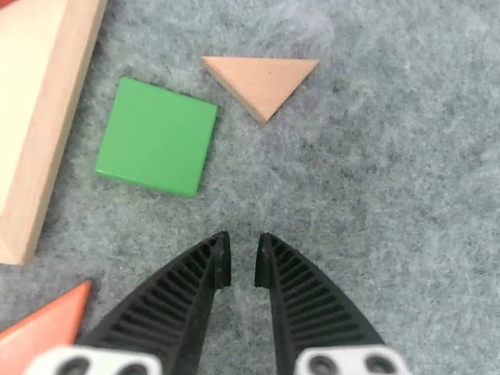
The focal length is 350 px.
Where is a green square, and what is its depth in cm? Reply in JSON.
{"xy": [158, 132], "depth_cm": 12.1}
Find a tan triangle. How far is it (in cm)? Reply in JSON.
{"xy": [261, 83], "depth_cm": 13.3}
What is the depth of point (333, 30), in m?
0.150
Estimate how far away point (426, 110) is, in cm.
16.0
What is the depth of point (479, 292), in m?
0.162
